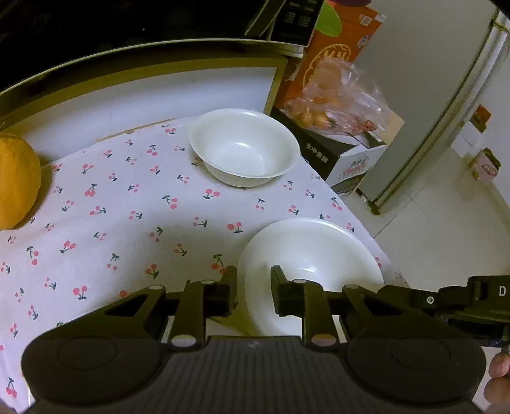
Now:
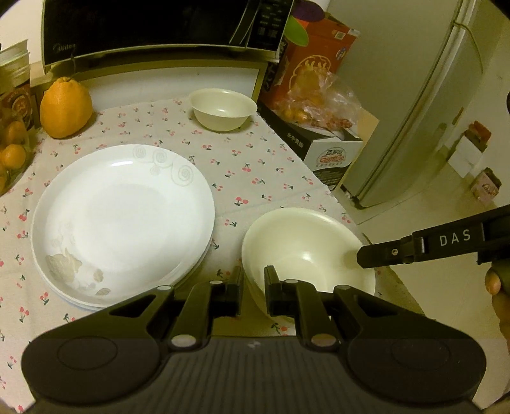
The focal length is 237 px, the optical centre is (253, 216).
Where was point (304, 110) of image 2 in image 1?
[328, 115]
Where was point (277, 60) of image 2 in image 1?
[300, 55]
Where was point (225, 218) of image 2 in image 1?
hidden
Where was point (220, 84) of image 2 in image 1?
[225, 92]
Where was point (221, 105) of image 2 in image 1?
[239, 136]
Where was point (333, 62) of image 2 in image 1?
[353, 51]
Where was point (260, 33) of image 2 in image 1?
[288, 20]
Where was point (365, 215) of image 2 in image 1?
[382, 222]
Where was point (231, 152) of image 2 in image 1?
hidden
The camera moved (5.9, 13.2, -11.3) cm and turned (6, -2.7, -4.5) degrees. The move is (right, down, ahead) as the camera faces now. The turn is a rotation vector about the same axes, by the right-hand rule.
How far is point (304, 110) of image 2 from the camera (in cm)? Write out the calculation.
Match in image 1: (328, 115)
Lens distortion: too large to triangulate
Depth ≈ 59.2 cm
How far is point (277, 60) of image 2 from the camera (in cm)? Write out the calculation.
Match in image 1: (300, 55)
Lens distortion: too large to triangulate
Depth ≈ 46.5 cm
